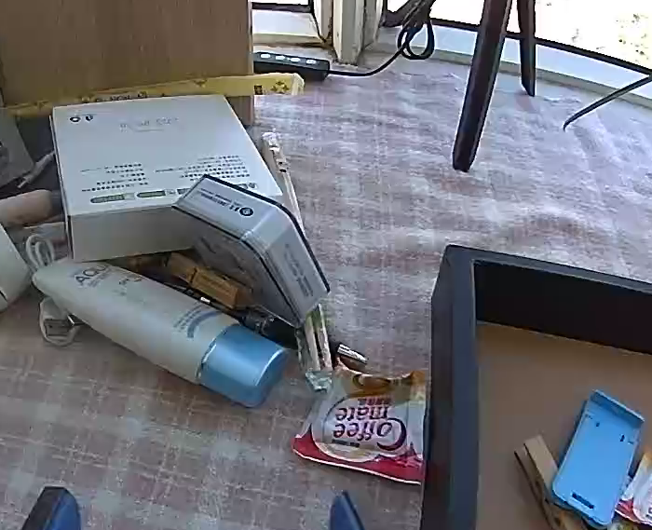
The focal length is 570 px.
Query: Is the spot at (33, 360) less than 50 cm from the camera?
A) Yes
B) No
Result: A)
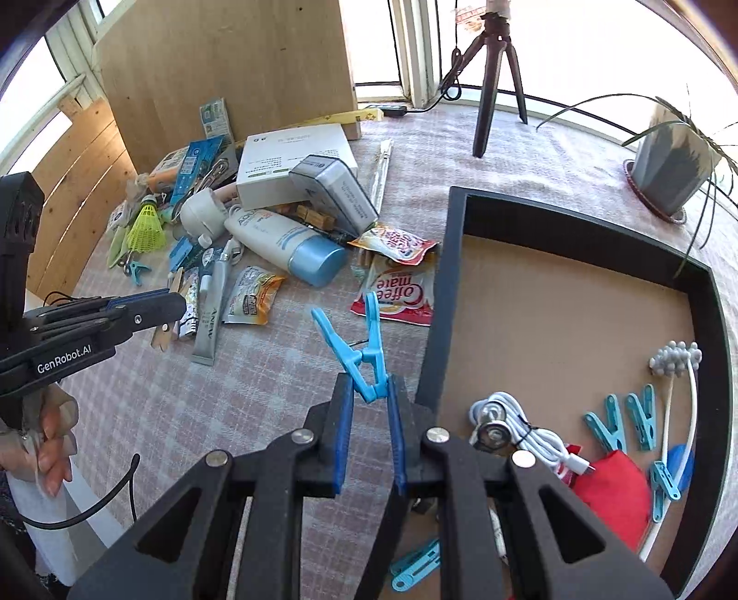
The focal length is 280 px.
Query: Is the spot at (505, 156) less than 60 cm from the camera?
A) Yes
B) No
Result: A)
